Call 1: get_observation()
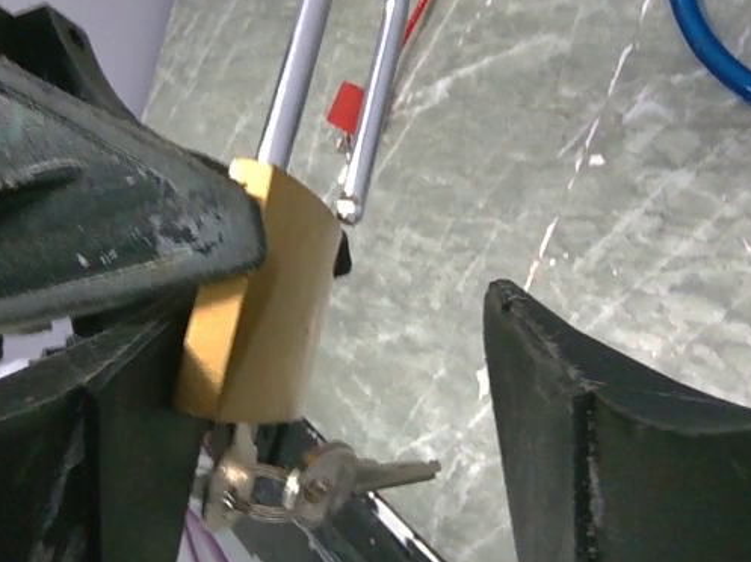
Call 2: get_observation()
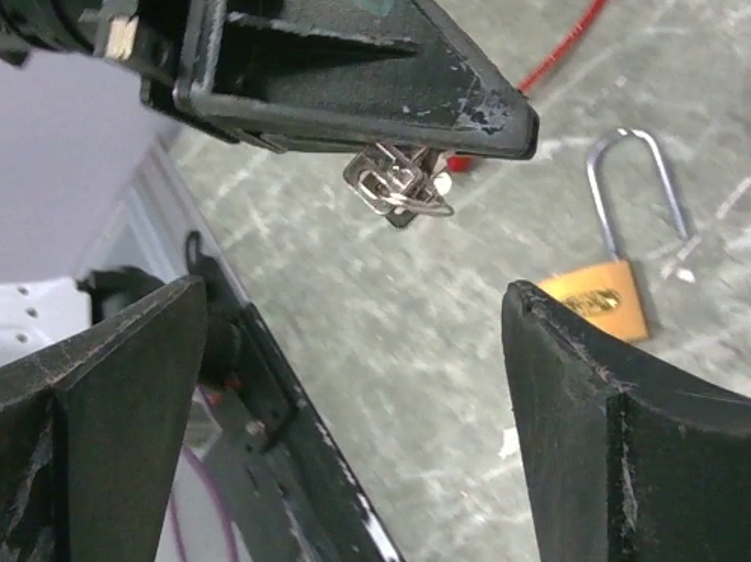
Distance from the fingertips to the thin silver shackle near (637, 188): 11.4 in.
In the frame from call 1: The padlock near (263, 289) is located 1.4 in from the end effector's fingertips.
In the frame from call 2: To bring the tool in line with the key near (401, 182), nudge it right.
